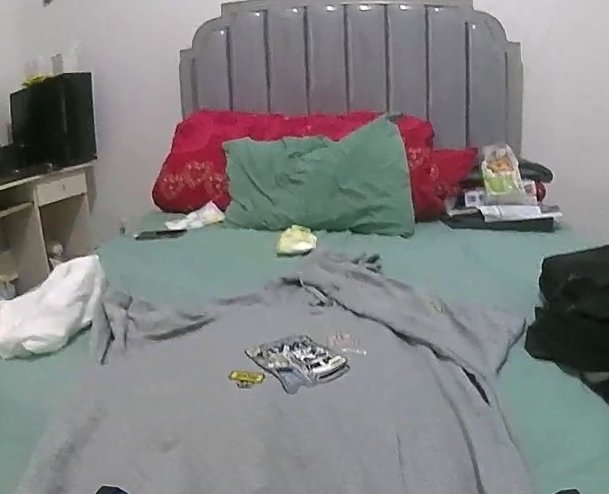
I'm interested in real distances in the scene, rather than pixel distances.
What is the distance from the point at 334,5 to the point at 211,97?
2.205 feet

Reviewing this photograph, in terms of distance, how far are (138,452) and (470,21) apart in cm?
201.7

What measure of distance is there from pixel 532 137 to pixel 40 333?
2.027 meters

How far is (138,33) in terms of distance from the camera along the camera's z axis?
2.054 metres

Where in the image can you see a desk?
(1,217)

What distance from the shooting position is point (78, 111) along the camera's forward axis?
198.1 centimetres

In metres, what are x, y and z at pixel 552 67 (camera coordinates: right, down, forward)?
(1.077, -0.882, 1.863)

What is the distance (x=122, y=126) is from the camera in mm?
2181

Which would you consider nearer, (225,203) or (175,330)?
(175,330)

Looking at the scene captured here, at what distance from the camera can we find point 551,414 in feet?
1.578

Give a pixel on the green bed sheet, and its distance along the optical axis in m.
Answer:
(569, 404), 0.496 m

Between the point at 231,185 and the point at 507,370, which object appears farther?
the point at 231,185

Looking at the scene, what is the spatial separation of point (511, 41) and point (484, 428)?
1931mm

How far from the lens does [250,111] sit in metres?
2.066

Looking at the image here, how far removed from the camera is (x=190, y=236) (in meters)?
1.441

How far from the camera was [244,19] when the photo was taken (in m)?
1.964

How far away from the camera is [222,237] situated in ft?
4.610

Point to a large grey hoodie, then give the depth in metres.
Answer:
(296, 458), 0.446 metres

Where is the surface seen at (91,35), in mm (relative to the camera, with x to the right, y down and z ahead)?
(-1061, -1123, 2082)

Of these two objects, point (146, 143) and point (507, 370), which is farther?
point (146, 143)
